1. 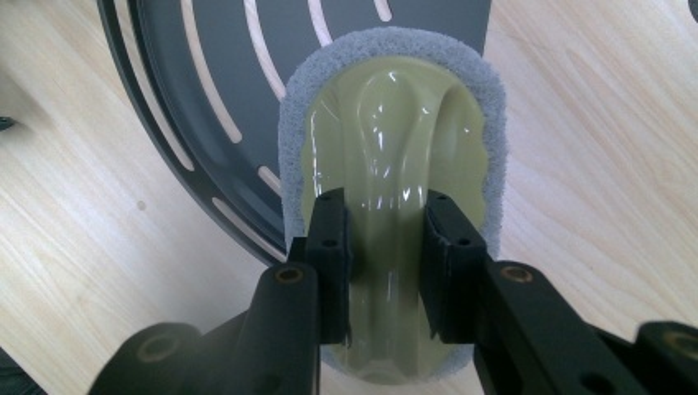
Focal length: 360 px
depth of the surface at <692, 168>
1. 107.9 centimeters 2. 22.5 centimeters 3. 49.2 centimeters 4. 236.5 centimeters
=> 2.
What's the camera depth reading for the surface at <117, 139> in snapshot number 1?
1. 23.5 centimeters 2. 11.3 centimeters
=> 1.
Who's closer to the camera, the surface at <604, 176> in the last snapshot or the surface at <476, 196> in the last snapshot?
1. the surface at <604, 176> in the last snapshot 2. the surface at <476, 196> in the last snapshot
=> 2.
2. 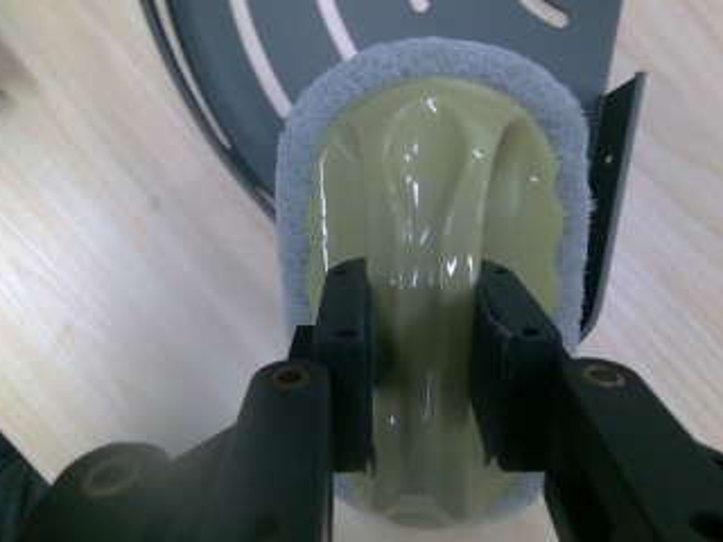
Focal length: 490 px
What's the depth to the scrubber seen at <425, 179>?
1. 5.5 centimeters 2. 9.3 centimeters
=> 2.
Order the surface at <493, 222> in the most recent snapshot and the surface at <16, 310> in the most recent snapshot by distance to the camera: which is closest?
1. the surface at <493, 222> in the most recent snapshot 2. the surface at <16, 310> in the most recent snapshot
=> 1.
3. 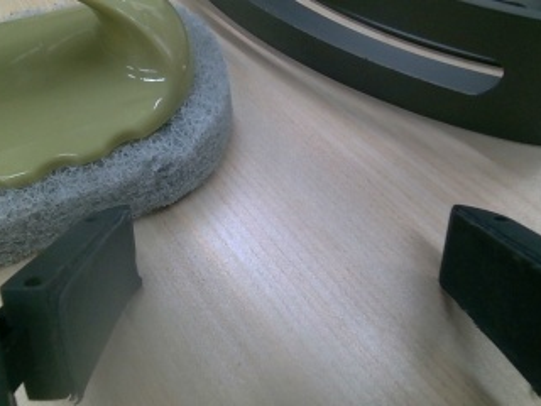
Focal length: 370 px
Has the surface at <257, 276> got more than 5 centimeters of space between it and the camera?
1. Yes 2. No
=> 1.
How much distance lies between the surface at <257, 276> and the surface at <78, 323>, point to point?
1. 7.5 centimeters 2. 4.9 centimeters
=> 2.
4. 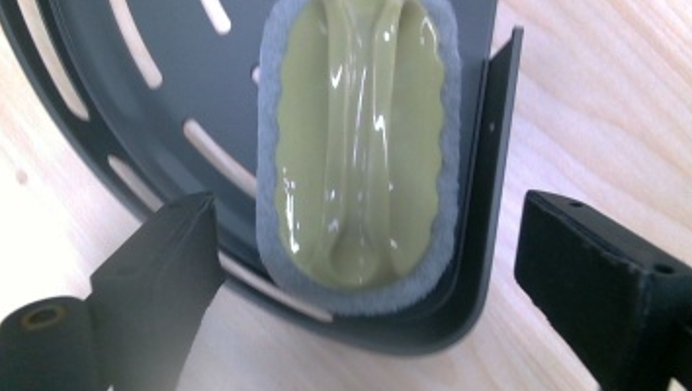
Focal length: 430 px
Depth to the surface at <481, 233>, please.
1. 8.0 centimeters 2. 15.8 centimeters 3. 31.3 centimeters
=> 2.
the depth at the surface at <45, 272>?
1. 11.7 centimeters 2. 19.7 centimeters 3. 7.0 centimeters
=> 2.
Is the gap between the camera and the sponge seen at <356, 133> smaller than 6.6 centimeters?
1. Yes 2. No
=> 2.
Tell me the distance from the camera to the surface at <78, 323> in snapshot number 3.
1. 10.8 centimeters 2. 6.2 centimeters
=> 2.
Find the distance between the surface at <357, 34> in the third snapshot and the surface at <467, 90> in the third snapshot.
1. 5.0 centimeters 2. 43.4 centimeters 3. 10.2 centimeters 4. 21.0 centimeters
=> 1.
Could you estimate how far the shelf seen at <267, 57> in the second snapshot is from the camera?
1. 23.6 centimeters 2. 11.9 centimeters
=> 1.
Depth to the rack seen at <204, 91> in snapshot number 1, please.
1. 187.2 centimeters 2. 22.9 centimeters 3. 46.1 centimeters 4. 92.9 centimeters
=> 2.
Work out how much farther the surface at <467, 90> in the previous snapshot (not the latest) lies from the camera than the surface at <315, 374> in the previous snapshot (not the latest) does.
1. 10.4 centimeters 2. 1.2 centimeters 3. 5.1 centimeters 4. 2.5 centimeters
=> 4.
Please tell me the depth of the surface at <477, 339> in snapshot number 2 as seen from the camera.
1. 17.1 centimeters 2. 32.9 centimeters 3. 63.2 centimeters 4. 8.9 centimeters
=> 4.
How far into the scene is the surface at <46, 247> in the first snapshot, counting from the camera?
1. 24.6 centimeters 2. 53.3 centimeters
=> 1.
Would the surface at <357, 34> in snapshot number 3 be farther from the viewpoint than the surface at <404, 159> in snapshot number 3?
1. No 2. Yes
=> 2.
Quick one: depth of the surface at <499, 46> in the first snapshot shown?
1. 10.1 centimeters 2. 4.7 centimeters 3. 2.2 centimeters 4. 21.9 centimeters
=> 4.
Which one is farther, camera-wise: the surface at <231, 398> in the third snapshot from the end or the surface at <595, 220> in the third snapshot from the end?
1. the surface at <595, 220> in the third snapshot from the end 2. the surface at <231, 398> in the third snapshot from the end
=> 2.
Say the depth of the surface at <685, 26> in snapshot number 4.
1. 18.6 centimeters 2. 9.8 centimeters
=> 1.
